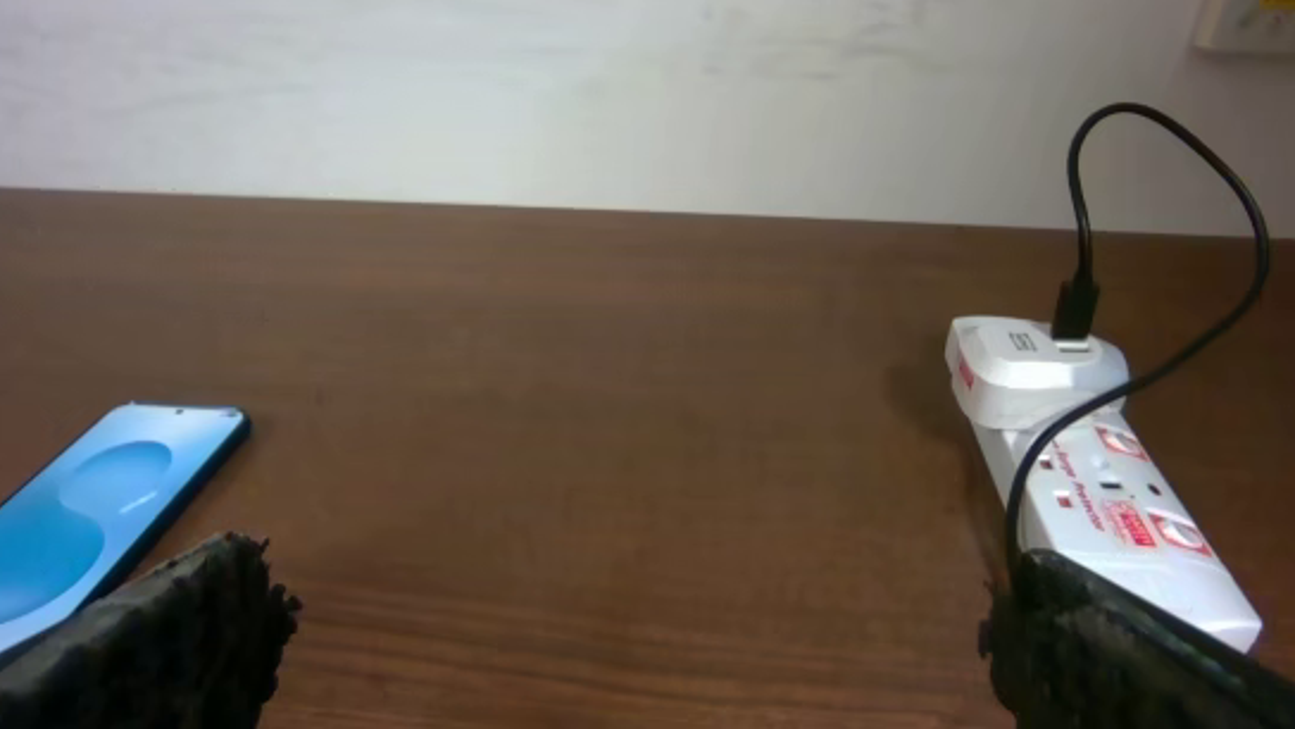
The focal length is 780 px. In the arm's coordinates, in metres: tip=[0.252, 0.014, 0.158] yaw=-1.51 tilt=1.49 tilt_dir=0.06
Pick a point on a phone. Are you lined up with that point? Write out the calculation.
Phone: pixel (74, 527)
Spot straight below the gripper: below the picture
Offset right in the picture ≈ -0.237 m
Offset up in the picture ≈ 0.162 m
Picture right, in the arm's axes = (cos(yaw), sin(yaw)) = (cos(-1.51), sin(-1.51)) = (0.061, -0.998)
Picture up, in the arm's axes = (-sin(yaw), cos(yaw)) = (0.998, 0.061)
Move = offset right × picture right + offset up × picture up = -0.237 × (0.061, -0.998) + 0.162 × (0.998, 0.061) = (0.147, 0.246) m
Target = tip + move = (0.252, 0.014) + (0.147, 0.246) = (0.399, 0.260) m
Length of the move = √(0.147² + 0.246²) = 0.287 m
Lined up (within 0.02 m)? 0.287 ≥ 0.02, so no
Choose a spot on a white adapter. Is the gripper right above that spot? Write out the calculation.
White adapter: pixel (1103, 513)
Spot straight below the gripper: below the picture
Offset right in the picture ≈ 0.178 m
Offset up in the picture ≈ 0.159 m
Picture right, in the arm's axes = (cos(yaw), sin(yaw)) = (cos(-1.51), sin(-1.51)) = (0.061, -0.998)
Picture up, in the arm's axes = (-sin(yaw), cos(yaw)) = (0.998, 0.061)
Move = offset right × picture right + offset up × picture up = 0.178 × (0.061, -0.998) + 0.159 × (0.998, 0.061) = (0.170, -0.168) m
Target = tip + move = (0.252, 0.014) + (0.170, -0.168) = (0.422, -0.154) m
Length of the move = √(0.170² + (-0.168)²) = 0.239 m
Lined up (within 0.02 m)? 0.239 ≥ 0.02, so no
